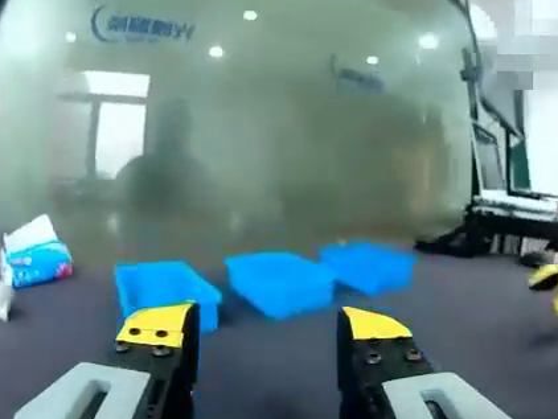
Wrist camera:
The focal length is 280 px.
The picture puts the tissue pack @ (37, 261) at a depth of 0.337 metres.
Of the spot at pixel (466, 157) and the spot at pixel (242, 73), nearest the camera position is the spot at pixel (242, 73).
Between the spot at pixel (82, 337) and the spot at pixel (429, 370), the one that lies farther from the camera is the spot at pixel (82, 337).
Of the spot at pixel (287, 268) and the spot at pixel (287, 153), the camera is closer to the spot at pixel (287, 268).
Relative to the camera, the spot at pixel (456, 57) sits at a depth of 1.152 metres.
